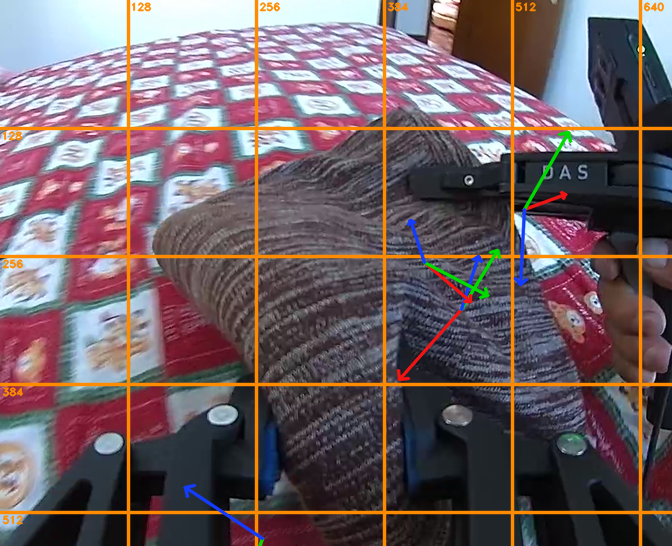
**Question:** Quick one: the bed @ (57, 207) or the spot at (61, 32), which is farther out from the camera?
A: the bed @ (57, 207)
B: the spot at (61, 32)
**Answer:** B

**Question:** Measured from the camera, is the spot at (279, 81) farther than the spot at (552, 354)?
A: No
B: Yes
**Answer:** B

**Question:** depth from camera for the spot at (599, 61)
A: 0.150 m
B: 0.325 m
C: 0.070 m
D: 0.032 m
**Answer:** A

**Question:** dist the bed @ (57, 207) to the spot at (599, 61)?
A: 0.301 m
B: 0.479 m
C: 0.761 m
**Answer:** B

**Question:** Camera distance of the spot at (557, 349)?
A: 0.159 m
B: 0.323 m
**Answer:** A

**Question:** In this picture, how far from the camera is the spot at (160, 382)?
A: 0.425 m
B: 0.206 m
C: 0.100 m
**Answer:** B

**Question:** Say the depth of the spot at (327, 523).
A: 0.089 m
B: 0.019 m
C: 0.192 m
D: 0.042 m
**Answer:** A

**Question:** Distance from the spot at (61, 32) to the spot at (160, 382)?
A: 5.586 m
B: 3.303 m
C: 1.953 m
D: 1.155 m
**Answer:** C

